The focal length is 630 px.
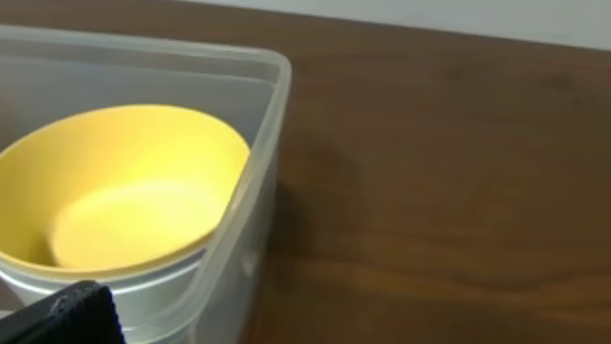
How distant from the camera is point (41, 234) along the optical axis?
1.093 ft

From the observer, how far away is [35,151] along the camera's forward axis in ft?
1.092

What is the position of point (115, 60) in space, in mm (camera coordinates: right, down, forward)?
(-98, -59, 345)

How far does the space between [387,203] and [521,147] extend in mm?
119

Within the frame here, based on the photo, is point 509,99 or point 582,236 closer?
point 582,236

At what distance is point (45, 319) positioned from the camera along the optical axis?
0.287 feet

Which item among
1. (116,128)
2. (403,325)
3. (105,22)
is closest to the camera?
(403,325)

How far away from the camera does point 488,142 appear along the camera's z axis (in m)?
0.441

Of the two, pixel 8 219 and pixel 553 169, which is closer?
pixel 8 219

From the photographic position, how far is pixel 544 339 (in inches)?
11.91

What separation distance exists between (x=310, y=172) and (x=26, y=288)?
185 millimetres

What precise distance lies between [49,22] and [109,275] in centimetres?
40.2

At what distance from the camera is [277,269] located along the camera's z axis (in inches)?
13.64

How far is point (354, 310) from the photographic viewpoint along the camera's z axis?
323 mm

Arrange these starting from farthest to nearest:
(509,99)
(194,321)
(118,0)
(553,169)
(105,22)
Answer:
(118,0)
(105,22)
(509,99)
(553,169)
(194,321)

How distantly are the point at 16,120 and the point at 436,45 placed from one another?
1.150 ft

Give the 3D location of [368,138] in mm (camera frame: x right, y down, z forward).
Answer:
(46, -24, 447)

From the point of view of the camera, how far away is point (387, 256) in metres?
0.352

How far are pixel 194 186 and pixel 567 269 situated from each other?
0.211m

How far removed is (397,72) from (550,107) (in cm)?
13.1

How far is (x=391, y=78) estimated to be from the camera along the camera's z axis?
1.695 ft

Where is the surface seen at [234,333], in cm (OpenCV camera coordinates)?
(-3.0, 7.3, 30.2)

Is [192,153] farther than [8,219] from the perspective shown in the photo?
Yes
